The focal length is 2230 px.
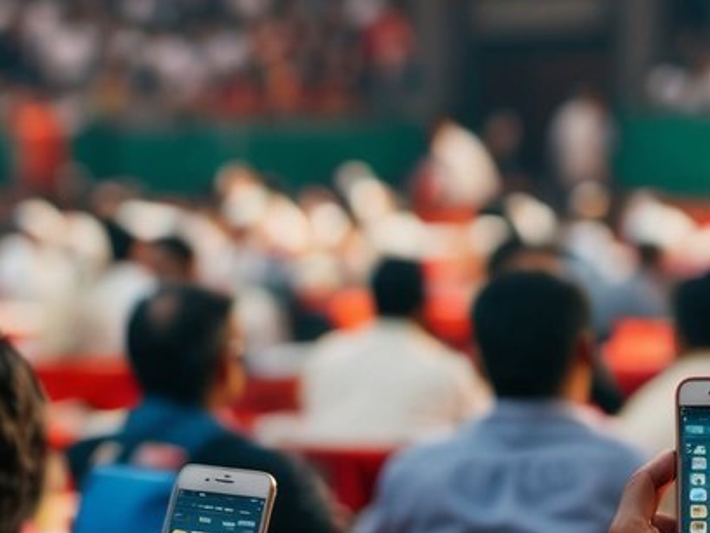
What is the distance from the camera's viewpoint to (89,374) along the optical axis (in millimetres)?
8082

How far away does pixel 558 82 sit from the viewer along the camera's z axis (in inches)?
855

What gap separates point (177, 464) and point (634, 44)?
16.4 m

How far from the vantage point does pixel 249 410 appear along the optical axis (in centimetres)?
826

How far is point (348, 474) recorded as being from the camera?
6.12 m

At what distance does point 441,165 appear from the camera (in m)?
17.8

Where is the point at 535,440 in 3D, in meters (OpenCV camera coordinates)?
(0.32, 0.32, 4.10)

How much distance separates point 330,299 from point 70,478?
5296 millimetres

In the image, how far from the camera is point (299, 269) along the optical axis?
1111 cm

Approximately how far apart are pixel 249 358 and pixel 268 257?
263 centimetres

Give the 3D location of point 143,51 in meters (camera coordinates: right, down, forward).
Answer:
(-1.92, -1.96, 20.22)

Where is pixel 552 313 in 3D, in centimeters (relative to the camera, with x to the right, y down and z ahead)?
(35, 8, 405)

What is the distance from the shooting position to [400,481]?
406 centimetres

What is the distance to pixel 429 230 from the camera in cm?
1477

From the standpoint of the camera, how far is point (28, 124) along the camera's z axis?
18.4 meters
